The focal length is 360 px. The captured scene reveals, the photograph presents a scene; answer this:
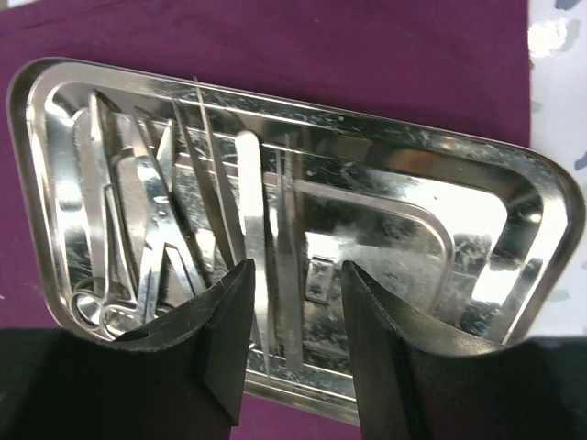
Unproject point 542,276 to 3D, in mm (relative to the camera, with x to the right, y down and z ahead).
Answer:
(106, 22, 156)

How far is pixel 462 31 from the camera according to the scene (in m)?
0.126

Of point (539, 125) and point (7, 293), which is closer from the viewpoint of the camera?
point (539, 125)

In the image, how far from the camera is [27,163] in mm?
181

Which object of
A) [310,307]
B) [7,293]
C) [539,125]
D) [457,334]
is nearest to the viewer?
[457,334]

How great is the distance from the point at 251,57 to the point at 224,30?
0.014 meters

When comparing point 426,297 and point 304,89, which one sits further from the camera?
point 426,297

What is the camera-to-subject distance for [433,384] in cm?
5.1

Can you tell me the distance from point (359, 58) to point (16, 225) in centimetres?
20.6

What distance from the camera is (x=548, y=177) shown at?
0.140 meters

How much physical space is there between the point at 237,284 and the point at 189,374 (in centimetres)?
5.1

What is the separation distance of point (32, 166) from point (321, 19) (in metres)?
0.159

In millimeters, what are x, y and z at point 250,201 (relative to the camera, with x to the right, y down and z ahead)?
(-23, -11, 167)

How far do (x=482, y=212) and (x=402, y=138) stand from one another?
46 mm

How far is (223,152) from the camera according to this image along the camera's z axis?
16.0 cm

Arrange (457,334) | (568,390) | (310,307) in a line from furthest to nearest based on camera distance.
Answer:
(310,307) > (457,334) > (568,390)

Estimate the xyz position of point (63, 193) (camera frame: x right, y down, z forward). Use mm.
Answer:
(-122, -16, 184)

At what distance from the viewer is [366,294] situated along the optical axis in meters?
0.103

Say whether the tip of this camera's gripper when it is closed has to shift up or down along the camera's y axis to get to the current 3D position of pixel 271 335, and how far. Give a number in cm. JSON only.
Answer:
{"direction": "down", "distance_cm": 4.3}

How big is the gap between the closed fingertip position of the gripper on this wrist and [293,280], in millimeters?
33

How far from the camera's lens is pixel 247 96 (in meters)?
0.148

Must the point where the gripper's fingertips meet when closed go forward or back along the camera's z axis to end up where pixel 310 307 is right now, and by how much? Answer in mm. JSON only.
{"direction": "forward", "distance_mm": 36}

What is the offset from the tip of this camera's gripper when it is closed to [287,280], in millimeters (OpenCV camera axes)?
(-5, 10, 32)

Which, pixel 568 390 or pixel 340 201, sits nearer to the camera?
pixel 568 390

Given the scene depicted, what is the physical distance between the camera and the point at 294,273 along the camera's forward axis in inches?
7.04

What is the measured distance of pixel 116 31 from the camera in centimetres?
14.8
